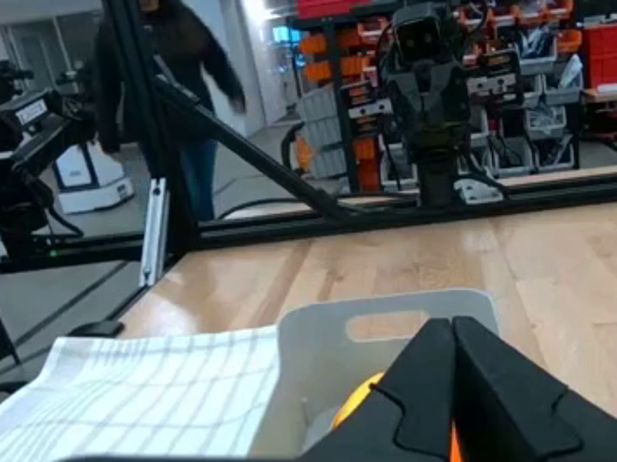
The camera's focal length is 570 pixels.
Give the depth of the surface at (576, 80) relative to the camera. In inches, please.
80.0 in.
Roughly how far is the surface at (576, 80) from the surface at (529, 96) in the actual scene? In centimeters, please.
19.7 cm.
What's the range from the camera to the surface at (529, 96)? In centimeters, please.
203.7 cm.
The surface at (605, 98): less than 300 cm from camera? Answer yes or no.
Yes.
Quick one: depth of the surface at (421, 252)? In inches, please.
25.0 in.
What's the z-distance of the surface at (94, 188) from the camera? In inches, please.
152.7 in.
